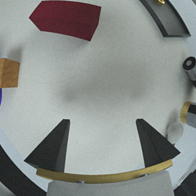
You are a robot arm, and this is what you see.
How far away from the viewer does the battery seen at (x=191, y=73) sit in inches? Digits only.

4

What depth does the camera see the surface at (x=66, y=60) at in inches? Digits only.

4

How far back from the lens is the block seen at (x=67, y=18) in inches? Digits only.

2

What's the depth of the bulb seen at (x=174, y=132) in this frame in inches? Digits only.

4

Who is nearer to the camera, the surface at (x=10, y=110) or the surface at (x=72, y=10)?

surface at (x=72, y=10)

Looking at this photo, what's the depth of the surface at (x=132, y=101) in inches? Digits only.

4

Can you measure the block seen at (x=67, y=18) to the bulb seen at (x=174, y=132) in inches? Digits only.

7

